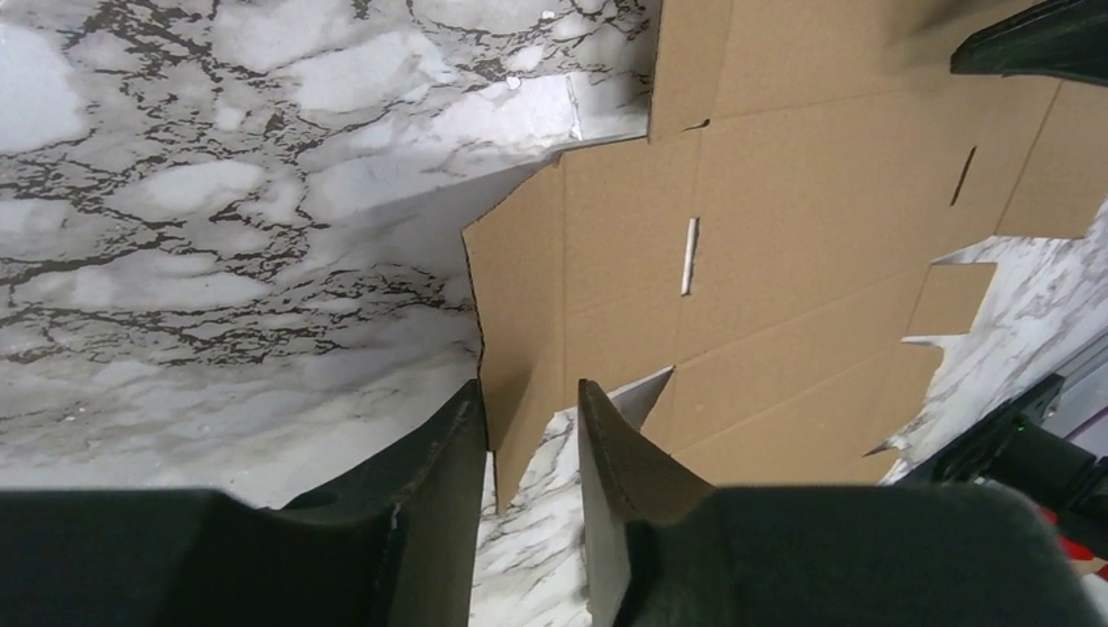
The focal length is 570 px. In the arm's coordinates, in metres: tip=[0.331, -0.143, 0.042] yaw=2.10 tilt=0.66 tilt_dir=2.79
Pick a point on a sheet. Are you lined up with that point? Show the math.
Sheet: pixel (784, 222)
Going straight down, the gripper lands at: (503, 364)
Gap right in the picture: about 0.123 m
Gap up in the picture: about 0.021 m
Picture right, in the arm's axes = (cos(yaw), sin(yaw)) = (cos(2.10), sin(2.10)) = (-0.505, 0.863)
Picture up, in the arm's axes = (-sin(yaw), cos(yaw)) = (-0.863, -0.505)
Move = gap right * picture right + gap up * picture up = 0.123 * (-0.505, 0.863) + 0.021 * (-0.863, -0.505) = (-0.080, 0.096) m
Goal = tip + move = (0.331, -0.143) + (-0.080, 0.096) = (0.251, -0.047) m
Distance to move = sqrt((-0.080)^2 + 0.096^2) = 0.125 m
Lined up (within 0.02 m)? 0.125 >= 0.02, so no
